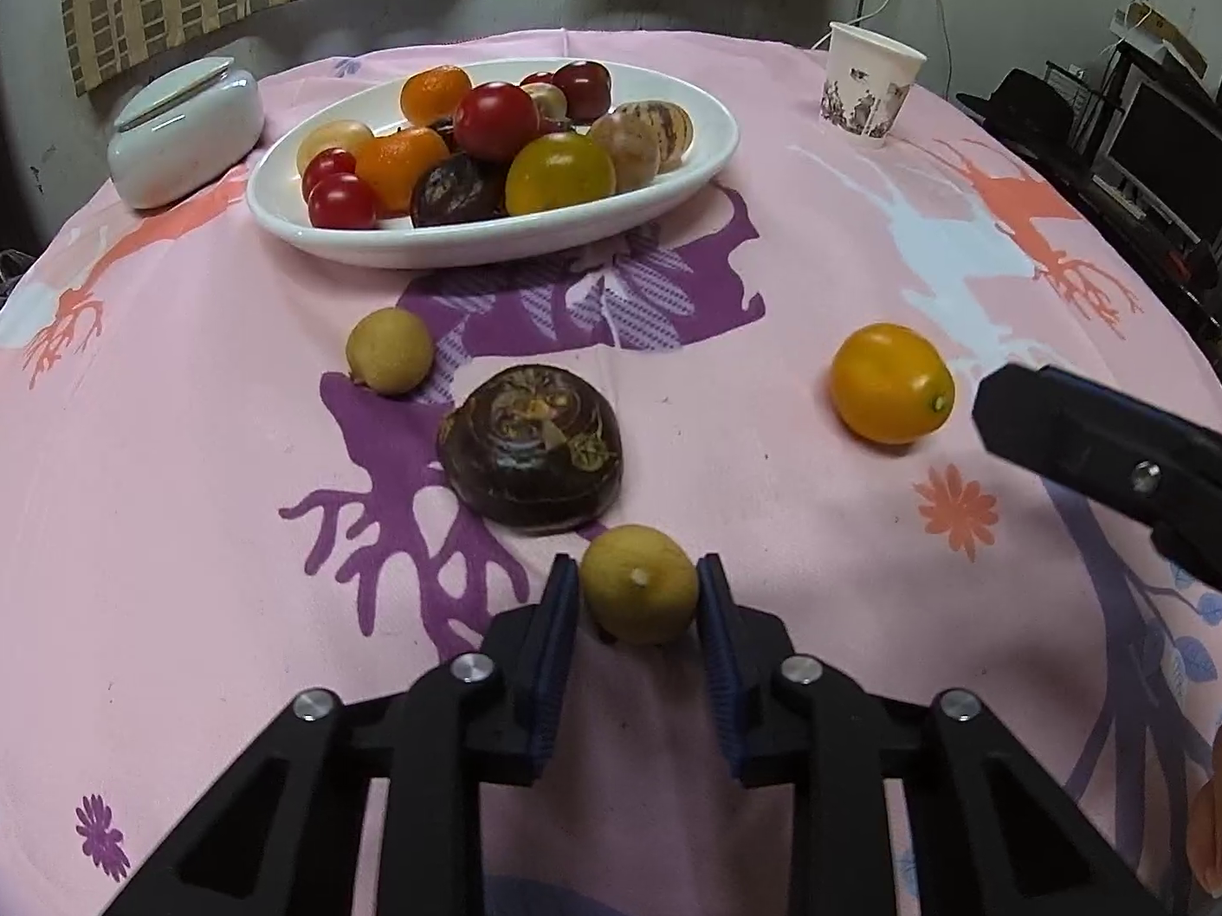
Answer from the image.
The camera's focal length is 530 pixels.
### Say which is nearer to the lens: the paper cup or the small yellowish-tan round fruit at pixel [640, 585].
Looking at the paper cup and the small yellowish-tan round fruit at pixel [640, 585], the camera sits closer to the small yellowish-tan round fruit.

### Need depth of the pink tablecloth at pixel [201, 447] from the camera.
The scene depth at the pink tablecloth is 13.7 centimeters.

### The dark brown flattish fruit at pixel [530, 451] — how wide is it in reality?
From the image, the width of the dark brown flattish fruit at pixel [530, 451] is estimated at 4.4 centimeters.

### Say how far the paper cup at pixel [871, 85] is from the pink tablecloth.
Measured in 3D, the distance from the paper cup to the pink tablecloth is 41.2 centimeters.

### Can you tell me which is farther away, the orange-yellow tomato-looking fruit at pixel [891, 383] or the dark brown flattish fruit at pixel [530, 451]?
When the orange-yellow tomato-looking fruit at pixel [891, 383] and the dark brown flattish fruit at pixel [530, 451] are compared by camera distance, the farther is the orange-yellow tomato-looking fruit.

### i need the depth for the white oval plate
The camera sees the white oval plate at a depth of 18.4 centimeters.

